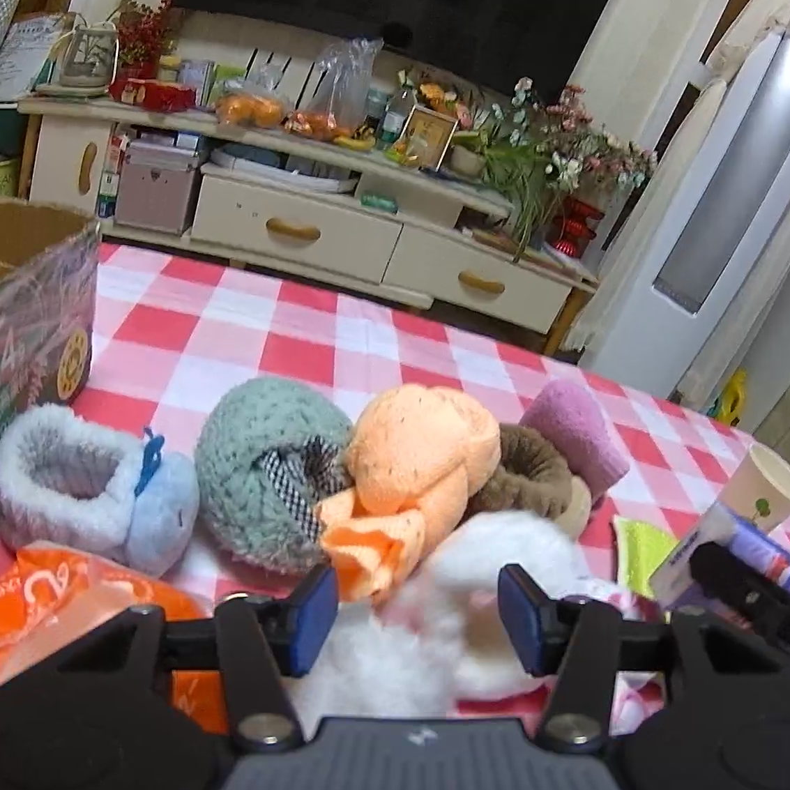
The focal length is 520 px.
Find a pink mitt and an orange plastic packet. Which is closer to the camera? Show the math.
Pink mitt: pixel (565, 413), depth: about 28.8 cm
Orange plastic packet: pixel (54, 596), depth: about 11.1 cm
Compare the depths: 11.1 < 28.8
Closer to the camera: orange plastic packet
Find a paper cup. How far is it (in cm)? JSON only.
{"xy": [763, 489], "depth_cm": 33.3}
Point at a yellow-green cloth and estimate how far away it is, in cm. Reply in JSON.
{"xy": [646, 545], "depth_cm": 30.8}
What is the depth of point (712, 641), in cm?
8.3
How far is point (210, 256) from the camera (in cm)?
125.4
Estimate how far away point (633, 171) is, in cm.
125.7
